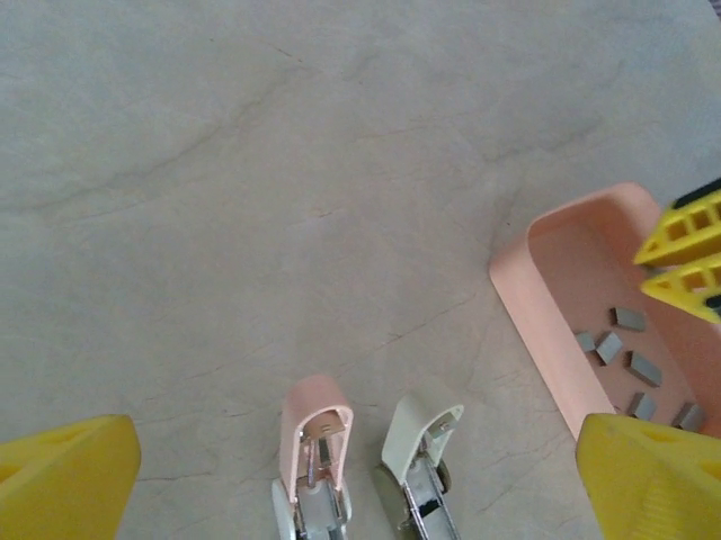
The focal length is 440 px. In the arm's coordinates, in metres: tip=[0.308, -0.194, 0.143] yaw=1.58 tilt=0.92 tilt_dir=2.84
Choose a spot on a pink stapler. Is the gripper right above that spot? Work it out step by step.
Pink stapler: at (311, 501)
Spot straight below the gripper: (253, 451)
Offset right in the image: about 0.021 m
Offset up in the image: about -0.019 m
Image right, in the arm's axes = (cos(yaw), sin(yaw)) = (cos(1.58), sin(1.58)) = (-0.009, 1.000)
Image up, in the arm's axes = (-sin(yaw), cos(yaw)) = (-1.000, -0.009)
Move = offset right * image right + offset up * image up = 0.021 * (-0.009, 1.000) + (-0.019) * (-1.000, -0.009) = (0.019, 0.021) m
Goal = tip + move = (0.308, -0.194) + (0.019, 0.021) = (0.327, -0.173) m
Distance to move = sqrt(0.019^2 + 0.021^2) = 0.028 m
Lined up (within 0.02 m)? 0.028 >= 0.02, so no
